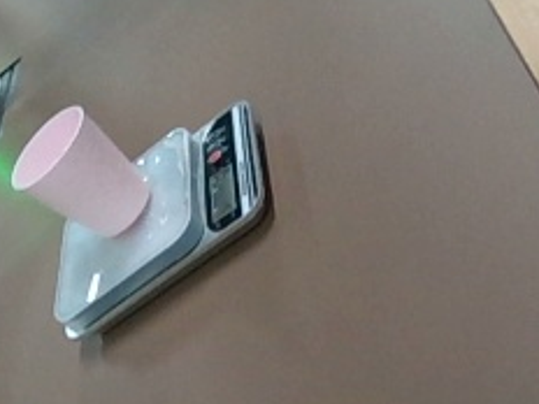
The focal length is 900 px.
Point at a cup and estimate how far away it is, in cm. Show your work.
Position in the image: (73, 166)
Opposite edges: (35, 134), (127, 226)
Span in the image = sqrt((127 - 35)^2 + (226 - 134)^2) = 130 px
Physical span: about 10.1 cm
Distance = focal length * physical span / span in the image = 900 * 10.1 / 130 = 69.9 cm
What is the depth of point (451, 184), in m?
0.55
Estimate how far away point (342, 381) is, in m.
0.52
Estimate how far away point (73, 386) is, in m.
0.71
